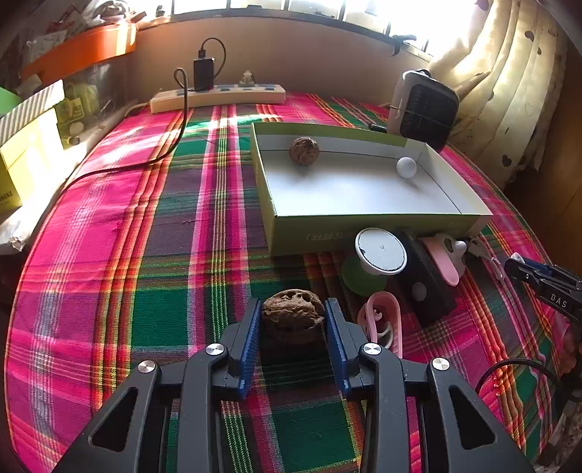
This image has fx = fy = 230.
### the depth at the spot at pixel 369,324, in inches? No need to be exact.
4

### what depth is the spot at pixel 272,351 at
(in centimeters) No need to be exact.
11

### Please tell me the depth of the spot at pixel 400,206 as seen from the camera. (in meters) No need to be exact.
0.21

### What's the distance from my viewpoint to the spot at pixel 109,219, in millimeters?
154

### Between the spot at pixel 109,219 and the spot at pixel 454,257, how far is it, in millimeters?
285

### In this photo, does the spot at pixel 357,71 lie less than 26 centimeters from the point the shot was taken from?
no

